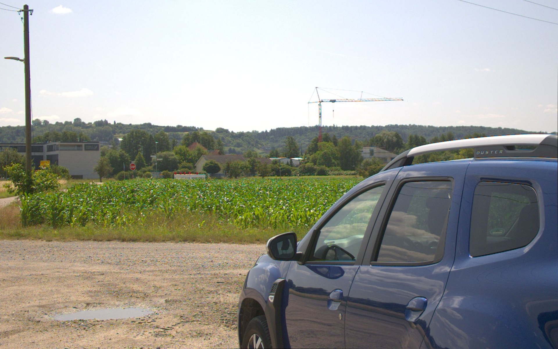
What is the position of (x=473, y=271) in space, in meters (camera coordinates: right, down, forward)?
(0.74, 0.38, 3.77)

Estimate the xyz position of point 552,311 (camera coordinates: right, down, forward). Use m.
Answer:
(0.91, 0.46, 3.29)

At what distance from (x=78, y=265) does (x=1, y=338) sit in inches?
269

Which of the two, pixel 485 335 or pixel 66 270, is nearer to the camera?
pixel 485 335

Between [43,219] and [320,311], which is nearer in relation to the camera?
[320,311]

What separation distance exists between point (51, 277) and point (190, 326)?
16.8ft

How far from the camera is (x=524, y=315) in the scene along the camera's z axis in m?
3.40

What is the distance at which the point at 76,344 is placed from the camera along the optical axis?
9104 mm

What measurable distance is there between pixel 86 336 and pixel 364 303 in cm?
555

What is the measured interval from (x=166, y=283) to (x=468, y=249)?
10007mm

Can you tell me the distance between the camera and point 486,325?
3.52m

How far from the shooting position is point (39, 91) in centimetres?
4107

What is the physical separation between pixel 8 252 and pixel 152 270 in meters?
4.59

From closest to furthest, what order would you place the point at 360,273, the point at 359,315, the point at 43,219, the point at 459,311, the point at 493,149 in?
the point at 459,311 → the point at 493,149 → the point at 359,315 → the point at 360,273 → the point at 43,219

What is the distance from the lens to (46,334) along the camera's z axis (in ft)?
31.6

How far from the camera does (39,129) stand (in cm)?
4105

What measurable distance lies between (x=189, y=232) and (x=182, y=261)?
4.08m

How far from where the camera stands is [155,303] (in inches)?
474

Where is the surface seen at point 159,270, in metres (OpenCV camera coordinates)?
(-1.83, 1.53, 15.41)

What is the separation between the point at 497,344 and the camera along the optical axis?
348cm

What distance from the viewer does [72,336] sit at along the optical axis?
9.53 meters

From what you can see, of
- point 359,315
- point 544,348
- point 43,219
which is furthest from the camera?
point 43,219

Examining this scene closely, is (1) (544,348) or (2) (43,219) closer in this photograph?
(1) (544,348)
